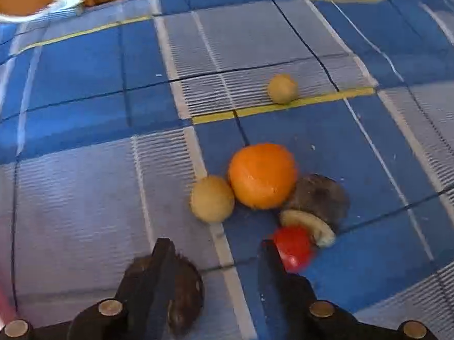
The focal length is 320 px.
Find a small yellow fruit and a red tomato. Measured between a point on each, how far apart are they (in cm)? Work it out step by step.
Small yellow fruit: pixel (211, 197), depth ≈ 17.8 cm
Red tomato: pixel (294, 243), depth ≈ 16.1 cm
Difference across the image ≈ 5.0 cm
Depth difference = 17.8 − 16.1 = 1.7 cm
Straight-line distance = √(difference across the image² + depth difference²) = √(5.0² + 1.7²) = 5.3 cm
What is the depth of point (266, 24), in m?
0.300
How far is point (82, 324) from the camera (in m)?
0.071
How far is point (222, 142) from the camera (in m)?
0.223
